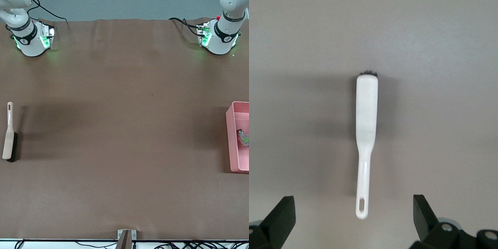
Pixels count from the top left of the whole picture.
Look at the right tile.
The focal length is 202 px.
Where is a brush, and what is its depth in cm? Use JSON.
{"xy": [367, 119], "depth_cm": 38.3}
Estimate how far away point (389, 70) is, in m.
0.396
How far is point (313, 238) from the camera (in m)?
0.535
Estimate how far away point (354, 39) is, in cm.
38.4
